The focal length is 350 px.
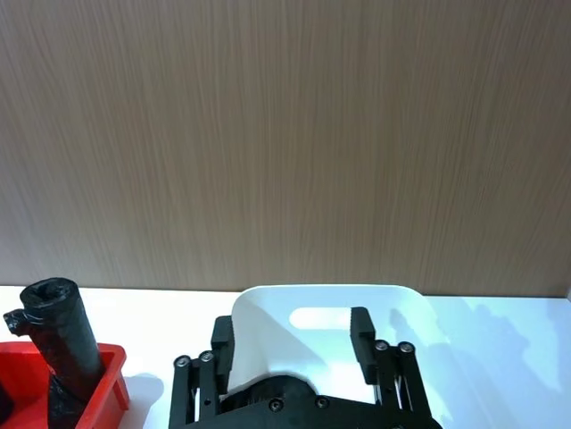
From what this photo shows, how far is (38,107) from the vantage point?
417mm

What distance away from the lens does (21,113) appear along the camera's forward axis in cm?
42.1

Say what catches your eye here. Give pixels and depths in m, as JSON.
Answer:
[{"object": "white box", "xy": [321, 323], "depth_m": 0.380}]

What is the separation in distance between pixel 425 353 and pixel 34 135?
512 mm

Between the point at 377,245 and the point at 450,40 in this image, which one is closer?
the point at 450,40

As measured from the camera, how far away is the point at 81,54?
1.264ft

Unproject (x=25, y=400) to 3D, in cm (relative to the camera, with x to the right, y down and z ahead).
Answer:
(-27.8, 19.9, 37.4)

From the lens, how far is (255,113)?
0.404 meters

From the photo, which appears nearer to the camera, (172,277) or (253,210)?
(253,210)

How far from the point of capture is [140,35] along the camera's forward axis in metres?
0.372

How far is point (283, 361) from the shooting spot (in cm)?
40.5

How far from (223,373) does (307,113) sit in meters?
0.323

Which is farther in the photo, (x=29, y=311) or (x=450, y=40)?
(x=450, y=40)

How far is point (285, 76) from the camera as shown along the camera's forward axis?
0.382 m

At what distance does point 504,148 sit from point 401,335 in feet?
0.805

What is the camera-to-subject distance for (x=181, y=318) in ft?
1.605

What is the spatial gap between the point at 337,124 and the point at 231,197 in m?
0.163

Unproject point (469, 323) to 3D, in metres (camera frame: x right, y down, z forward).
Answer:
(0.249, 0.145, 0.469)
